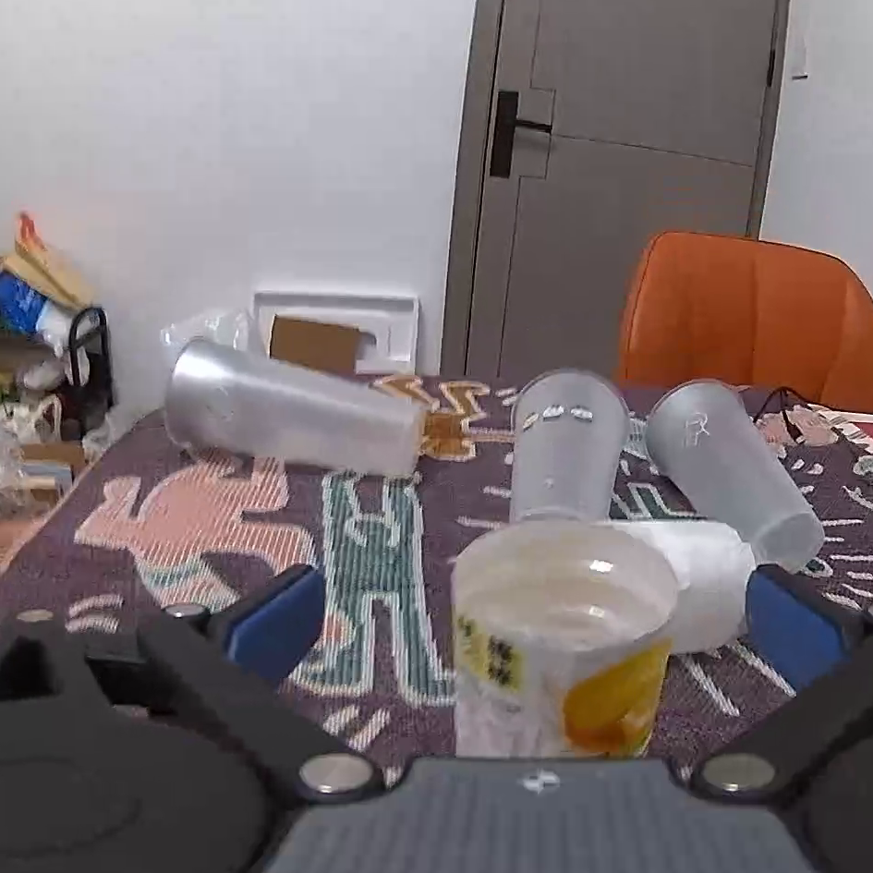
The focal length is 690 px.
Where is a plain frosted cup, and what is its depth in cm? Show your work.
Position in the image: (239, 402)
Opposite edges: (283, 459), (305, 367)
Span in pixels = √((305 - 283)² + (459 - 367)²) = 95 px
Real span ≈ 6.7 cm
Depth = focal length · real span / span in pixels = 690 · 6.7 / 95 = 48.7 cm
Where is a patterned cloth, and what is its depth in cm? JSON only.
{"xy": [157, 527], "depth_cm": 36.9}
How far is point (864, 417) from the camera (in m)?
0.753
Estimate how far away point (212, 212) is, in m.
1.646
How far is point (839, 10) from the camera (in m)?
1.423
